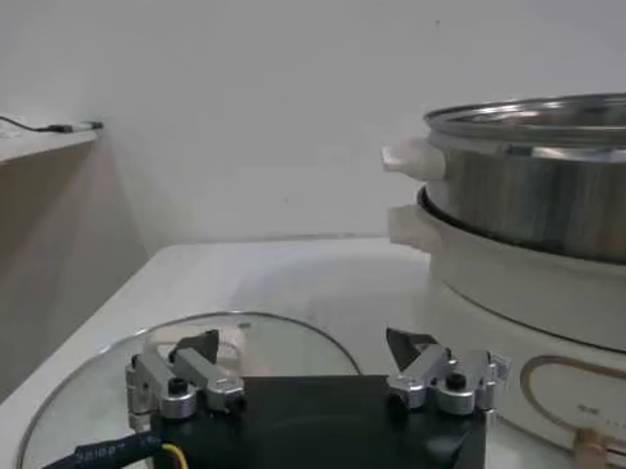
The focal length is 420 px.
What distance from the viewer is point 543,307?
0.922 ft

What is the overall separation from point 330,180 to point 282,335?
336mm

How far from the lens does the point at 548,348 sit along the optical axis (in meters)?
0.284

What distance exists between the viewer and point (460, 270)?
0.333 m

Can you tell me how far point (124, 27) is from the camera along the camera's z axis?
0.653 m

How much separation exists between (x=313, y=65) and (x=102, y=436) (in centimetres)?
56.6

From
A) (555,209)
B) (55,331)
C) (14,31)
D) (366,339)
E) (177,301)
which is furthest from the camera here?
(55,331)

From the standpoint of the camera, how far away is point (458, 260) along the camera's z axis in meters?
0.330

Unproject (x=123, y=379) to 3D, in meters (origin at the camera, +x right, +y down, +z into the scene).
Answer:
(-0.185, 0.141, 0.391)

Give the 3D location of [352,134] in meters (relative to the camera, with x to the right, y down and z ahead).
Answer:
(0.062, -0.161, 0.689)

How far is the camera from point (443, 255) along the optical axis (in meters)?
0.351

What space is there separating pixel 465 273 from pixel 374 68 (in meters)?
0.433

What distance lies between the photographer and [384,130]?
26.92 inches

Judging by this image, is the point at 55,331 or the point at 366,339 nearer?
the point at 366,339

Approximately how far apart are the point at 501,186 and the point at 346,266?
1.181ft

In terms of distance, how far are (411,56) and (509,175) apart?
43.3 cm

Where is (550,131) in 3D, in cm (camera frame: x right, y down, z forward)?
(13.6, -5.9, 25.5)

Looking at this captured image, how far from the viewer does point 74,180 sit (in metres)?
0.742

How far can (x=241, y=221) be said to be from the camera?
750mm

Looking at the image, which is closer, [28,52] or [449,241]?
[449,241]

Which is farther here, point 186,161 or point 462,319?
point 186,161

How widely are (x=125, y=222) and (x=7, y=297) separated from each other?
0.345 m

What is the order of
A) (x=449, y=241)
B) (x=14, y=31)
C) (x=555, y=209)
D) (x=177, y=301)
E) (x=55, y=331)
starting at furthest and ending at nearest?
(x=55, y=331) > (x=14, y=31) > (x=177, y=301) > (x=449, y=241) > (x=555, y=209)
